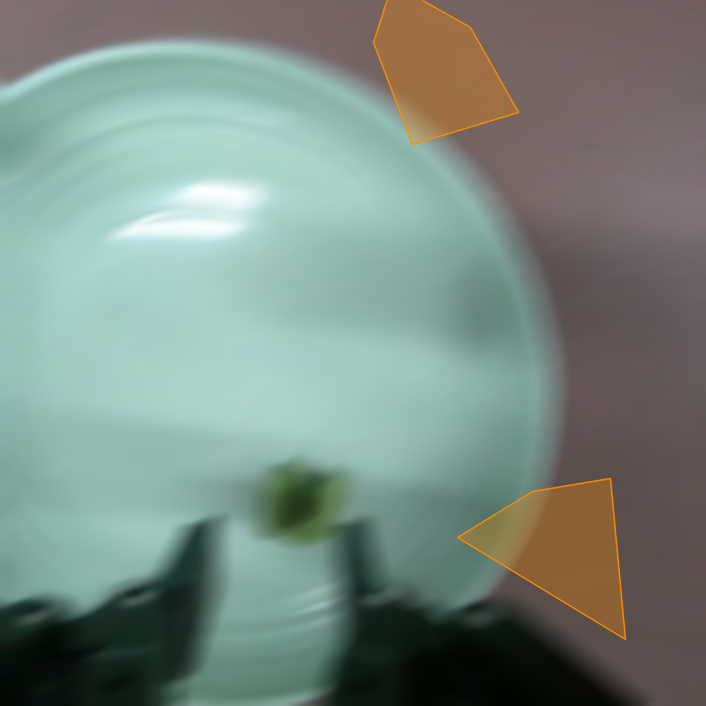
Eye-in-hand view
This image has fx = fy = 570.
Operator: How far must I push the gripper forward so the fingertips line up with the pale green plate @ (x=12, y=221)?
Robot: about 1.2 cm
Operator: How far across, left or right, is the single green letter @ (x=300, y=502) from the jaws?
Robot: 0.7 cm right
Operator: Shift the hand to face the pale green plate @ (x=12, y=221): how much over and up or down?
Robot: 7.8 cm left and 10.2 cm up
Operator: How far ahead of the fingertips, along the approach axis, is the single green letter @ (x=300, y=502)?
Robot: about 2.5 cm
